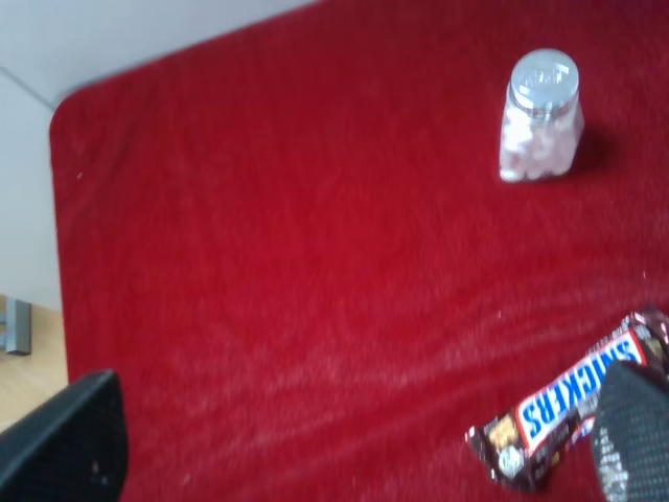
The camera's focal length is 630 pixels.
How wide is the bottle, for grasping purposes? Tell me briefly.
Maybe 4.0 centimetres.
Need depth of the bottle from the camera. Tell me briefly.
Looks like 31.4 centimetres.
